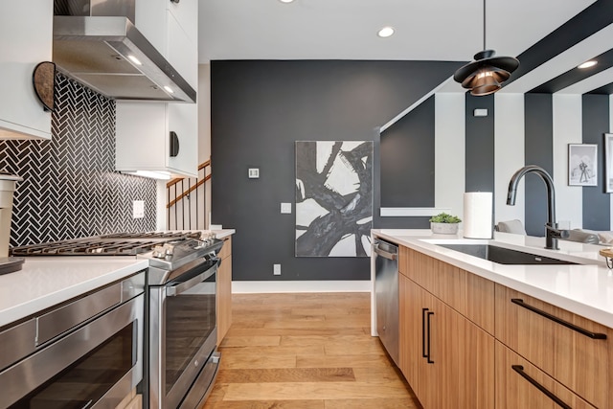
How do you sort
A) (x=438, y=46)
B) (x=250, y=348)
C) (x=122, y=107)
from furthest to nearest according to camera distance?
1. (x=438, y=46)
2. (x=250, y=348)
3. (x=122, y=107)

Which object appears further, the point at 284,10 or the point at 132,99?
the point at 284,10

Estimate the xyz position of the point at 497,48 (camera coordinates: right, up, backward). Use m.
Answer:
(2.26, 1.85, -3.69)

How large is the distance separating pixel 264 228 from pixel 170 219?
166 cm

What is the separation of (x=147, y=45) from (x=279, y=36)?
2.43 metres

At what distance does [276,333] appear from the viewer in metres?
2.72

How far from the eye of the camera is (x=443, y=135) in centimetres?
469

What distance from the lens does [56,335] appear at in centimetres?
73

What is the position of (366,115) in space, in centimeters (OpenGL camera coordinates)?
(77, 115, -402)

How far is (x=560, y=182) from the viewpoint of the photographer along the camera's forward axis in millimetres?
4777

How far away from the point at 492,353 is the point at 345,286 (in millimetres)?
3088

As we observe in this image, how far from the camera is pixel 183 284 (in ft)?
4.51

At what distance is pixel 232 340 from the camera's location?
2.60m

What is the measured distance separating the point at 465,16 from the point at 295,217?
110 inches

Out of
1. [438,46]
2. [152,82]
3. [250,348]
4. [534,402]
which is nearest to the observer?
[534,402]

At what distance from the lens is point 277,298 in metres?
3.72

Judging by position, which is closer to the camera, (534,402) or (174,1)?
(534,402)

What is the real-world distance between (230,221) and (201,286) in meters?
2.32

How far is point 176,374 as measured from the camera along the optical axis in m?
1.35

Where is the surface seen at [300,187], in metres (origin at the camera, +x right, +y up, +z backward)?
(-0.08, 0.22, -3.92)

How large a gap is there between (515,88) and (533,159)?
1.11 meters

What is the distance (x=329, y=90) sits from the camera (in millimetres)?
4023
